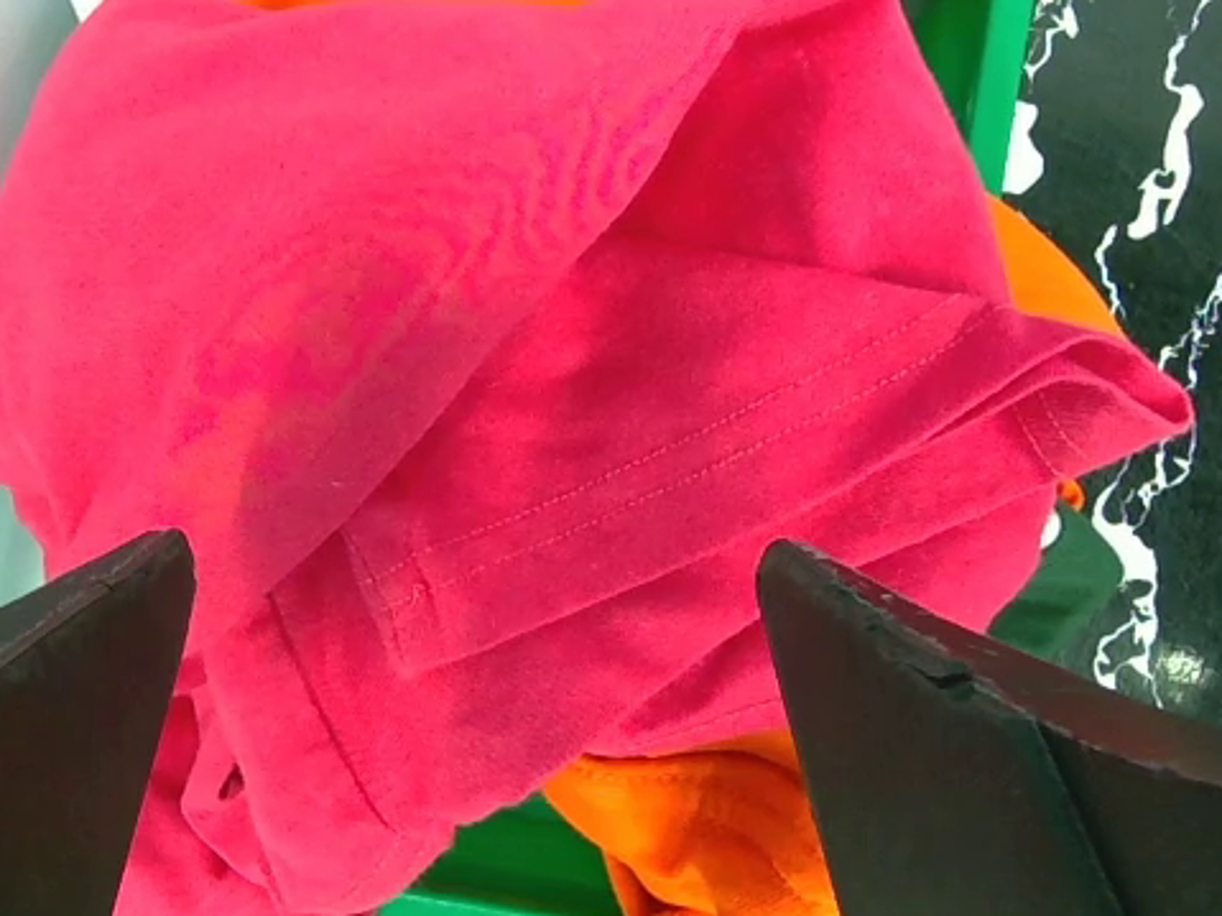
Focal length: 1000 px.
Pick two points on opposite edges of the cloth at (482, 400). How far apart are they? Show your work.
True size ≈ 17.3 cm
Edge pixels: (261, 14), (679, 745)
Apparent size = √((679 − 261)² + (745 − 14)²) = 842 px
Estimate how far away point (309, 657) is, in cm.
20.1
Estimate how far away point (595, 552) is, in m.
0.191
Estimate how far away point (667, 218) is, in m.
0.194
